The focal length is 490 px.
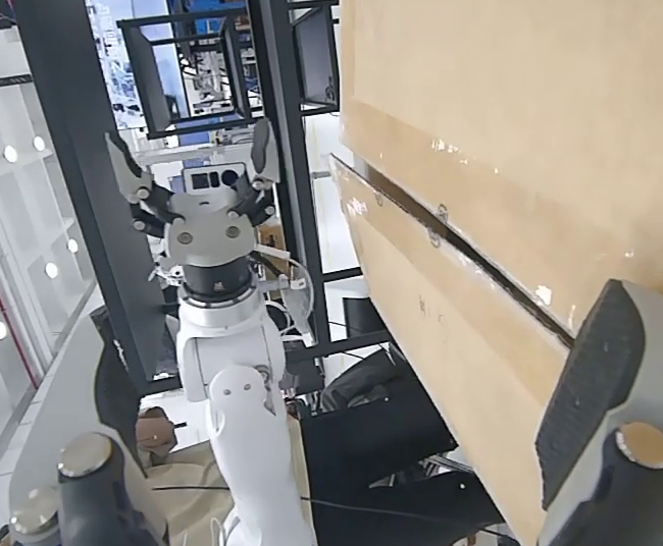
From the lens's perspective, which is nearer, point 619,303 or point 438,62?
point 619,303

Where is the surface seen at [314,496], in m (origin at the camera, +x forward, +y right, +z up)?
(0.928, -0.034, -0.419)

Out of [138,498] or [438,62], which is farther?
[438,62]

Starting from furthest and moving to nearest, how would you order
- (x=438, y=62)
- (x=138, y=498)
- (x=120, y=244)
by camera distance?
(x=120, y=244), (x=438, y=62), (x=138, y=498)

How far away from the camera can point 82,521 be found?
7.2 centimetres

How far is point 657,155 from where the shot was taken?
0.294 feet

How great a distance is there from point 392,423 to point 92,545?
978mm

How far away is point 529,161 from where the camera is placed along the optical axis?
132mm

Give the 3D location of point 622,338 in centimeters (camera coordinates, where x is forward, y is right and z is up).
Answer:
(8.2, 5.0, -1.2)

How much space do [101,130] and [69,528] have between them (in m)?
0.886

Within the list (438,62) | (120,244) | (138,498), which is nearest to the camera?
(138,498)

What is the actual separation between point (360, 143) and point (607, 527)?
245 mm

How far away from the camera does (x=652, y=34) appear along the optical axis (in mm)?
86

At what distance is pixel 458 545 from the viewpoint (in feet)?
3.554

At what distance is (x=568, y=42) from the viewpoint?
0.109 metres

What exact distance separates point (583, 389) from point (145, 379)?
85.7 cm

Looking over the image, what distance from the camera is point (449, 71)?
0.556 feet

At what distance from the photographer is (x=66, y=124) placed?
0.700 meters

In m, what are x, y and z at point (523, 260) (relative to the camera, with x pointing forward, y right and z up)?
(0.140, 0.055, 0.002)

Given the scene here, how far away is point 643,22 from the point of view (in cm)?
8.8

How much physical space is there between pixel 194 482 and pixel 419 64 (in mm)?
923

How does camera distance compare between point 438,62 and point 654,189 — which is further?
point 438,62

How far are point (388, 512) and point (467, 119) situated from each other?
3.103 ft
